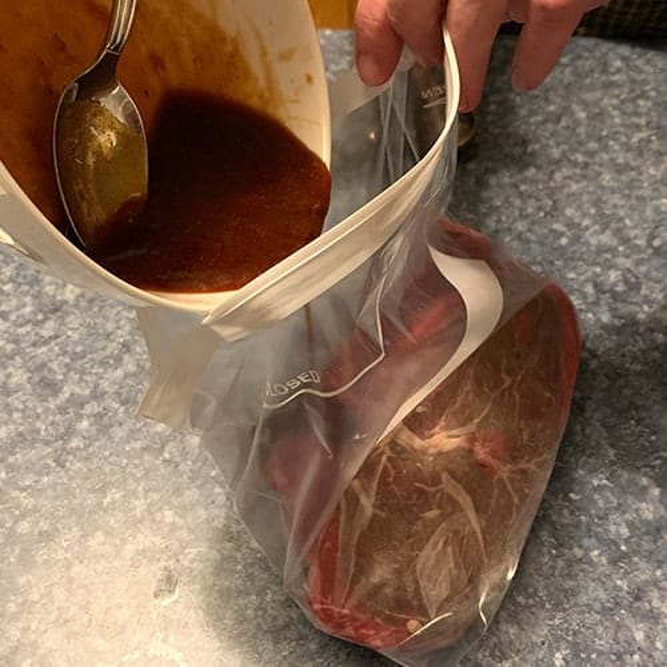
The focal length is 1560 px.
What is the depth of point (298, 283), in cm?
58.3
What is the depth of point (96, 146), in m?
0.661
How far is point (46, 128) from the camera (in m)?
0.662
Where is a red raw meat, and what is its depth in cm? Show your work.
Pixel: (430, 472)
Edge pixels: (342, 636), (550, 284)
Size in pixels = √((550 − 342)² + (636 − 284)²) = 409 px
Actual size ≈ 19.5 cm
Depth = focal length × actual size / size in pixels = 1560 × 19.5 / 409 = 74.4 cm
